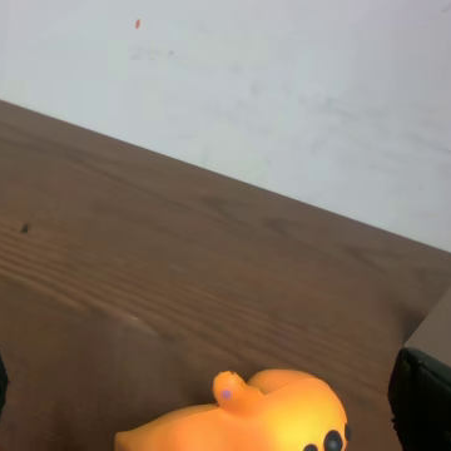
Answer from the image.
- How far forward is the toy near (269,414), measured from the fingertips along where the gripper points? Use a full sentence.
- The axial distance from the jaws to the toy near (269,414) is 0.074 m.
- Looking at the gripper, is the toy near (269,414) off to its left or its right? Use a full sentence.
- The toy near (269,414) lies to the gripper's right.
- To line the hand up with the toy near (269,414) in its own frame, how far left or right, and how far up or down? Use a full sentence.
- To line the gripper up with the toy near (269,414) in its own frame, it should move 0.041 m to the right and 0.106 m down.
